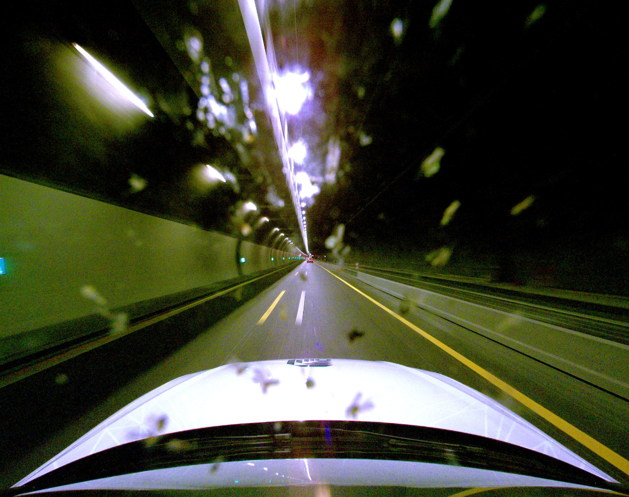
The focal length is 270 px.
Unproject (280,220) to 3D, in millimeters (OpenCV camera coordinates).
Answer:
(-3649, -2831, 28188)

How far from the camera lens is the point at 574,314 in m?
7.01

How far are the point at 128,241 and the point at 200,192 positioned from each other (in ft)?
14.1

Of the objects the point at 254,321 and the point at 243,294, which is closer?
the point at 254,321

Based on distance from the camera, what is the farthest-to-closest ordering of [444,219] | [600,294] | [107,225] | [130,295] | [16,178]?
1. [444,219]
2. [600,294]
3. [130,295]
4. [107,225]
5. [16,178]

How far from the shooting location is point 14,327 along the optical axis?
4.93 metres

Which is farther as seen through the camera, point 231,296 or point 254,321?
point 231,296

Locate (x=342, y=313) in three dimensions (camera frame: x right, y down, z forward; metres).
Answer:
(0.76, 1.73, 7.26)

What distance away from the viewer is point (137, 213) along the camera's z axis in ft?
29.1

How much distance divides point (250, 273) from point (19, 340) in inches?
820

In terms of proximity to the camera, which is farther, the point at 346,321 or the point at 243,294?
the point at 243,294

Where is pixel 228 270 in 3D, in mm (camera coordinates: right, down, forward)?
(-6224, 1552, 19244)

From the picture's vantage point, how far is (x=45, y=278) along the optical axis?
578 centimetres

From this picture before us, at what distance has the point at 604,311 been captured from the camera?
24.1ft

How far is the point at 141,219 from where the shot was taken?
9145mm

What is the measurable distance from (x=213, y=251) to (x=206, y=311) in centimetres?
977

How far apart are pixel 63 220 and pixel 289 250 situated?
71590 mm

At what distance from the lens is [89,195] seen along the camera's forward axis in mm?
6857

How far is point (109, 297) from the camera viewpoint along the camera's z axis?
7.52 meters

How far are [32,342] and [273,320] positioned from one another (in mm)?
4378

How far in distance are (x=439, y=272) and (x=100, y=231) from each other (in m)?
22.4

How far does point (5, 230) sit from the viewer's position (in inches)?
199

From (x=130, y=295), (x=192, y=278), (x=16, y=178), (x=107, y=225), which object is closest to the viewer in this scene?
(x=16, y=178)
